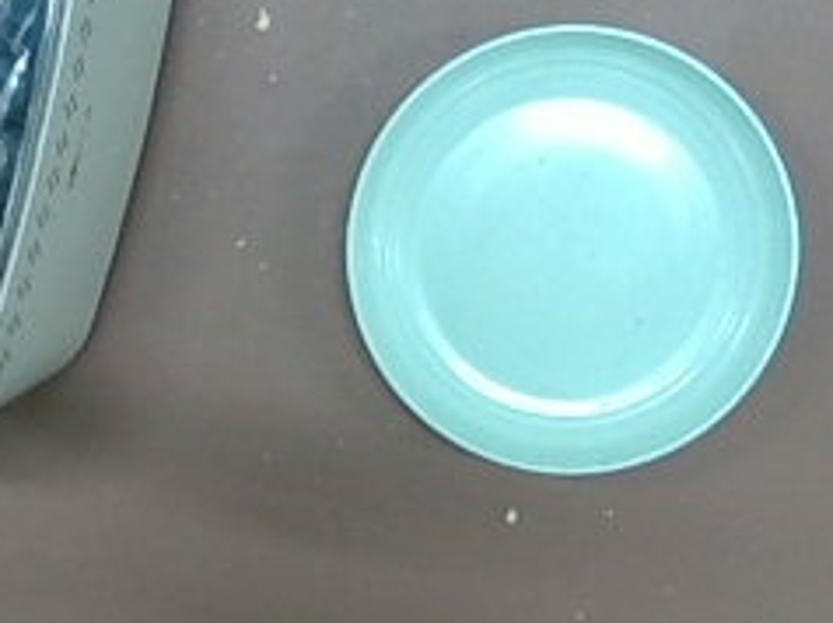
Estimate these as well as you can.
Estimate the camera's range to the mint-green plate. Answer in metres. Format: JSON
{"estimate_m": 0.612}

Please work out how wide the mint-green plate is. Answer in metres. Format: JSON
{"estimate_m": 0.199}

